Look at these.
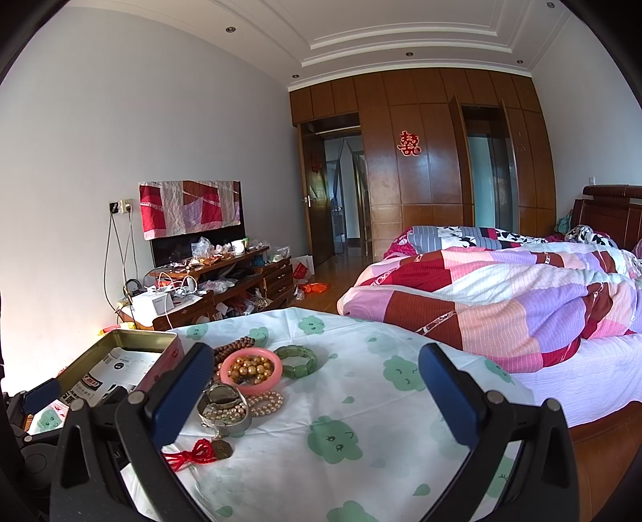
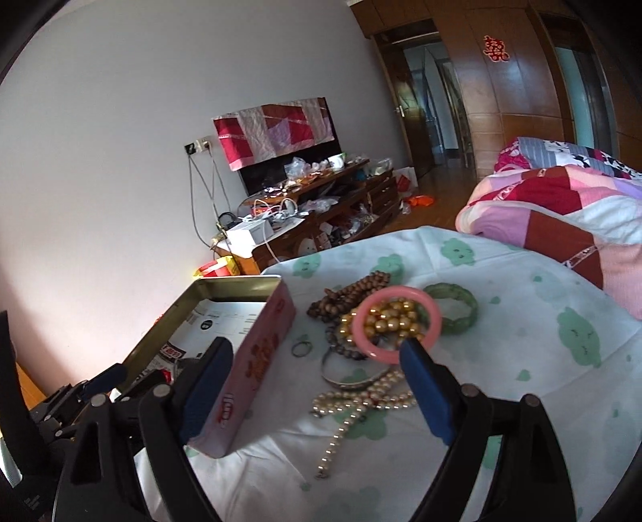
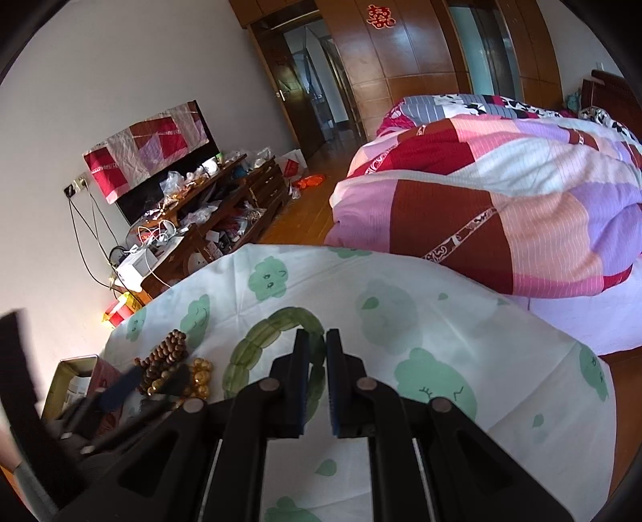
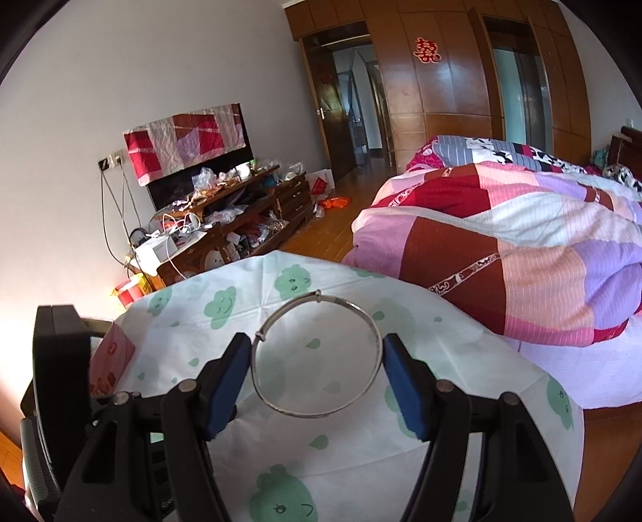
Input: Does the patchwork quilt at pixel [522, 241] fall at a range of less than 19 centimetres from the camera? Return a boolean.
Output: False
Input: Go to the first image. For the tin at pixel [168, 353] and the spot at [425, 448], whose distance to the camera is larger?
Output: The tin at pixel [168, 353]
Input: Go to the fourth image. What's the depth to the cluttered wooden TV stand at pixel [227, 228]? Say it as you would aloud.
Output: One hundred twenty-nine centimetres
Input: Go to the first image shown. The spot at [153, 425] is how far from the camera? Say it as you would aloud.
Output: Six centimetres
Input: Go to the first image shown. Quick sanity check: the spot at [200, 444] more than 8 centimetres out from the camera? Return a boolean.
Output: True
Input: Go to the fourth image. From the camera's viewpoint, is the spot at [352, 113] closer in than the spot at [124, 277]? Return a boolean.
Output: False
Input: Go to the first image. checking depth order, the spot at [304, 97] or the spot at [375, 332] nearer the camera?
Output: The spot at [375, 332]
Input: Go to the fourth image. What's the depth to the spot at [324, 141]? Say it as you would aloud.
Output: Two hundred sixty-eight centimetres
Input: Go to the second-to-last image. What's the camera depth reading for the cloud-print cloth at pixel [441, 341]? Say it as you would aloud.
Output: Thirteen centimetres
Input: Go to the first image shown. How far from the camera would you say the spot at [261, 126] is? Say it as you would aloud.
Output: Two hundred thirty-four centimetres
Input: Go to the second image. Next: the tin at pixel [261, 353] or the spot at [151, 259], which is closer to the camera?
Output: The tin at pixel [261, 353]
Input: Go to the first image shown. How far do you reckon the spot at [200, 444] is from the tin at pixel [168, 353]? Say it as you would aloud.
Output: Fourteen centimetres
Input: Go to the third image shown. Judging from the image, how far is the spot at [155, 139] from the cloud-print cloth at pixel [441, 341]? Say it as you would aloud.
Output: One hundred sixty-four centimetres
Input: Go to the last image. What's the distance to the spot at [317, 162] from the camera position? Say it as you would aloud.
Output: Two hundred sixty-seven centimetres
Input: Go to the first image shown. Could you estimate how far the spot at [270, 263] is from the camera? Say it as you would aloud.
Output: One hundred eighty-eight centimetres
